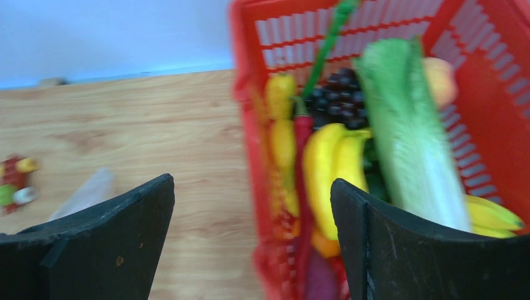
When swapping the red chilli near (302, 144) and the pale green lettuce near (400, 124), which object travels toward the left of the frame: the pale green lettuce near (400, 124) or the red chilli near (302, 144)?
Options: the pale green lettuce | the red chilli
the pale green lettuce
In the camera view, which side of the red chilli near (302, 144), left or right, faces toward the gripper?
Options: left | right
left
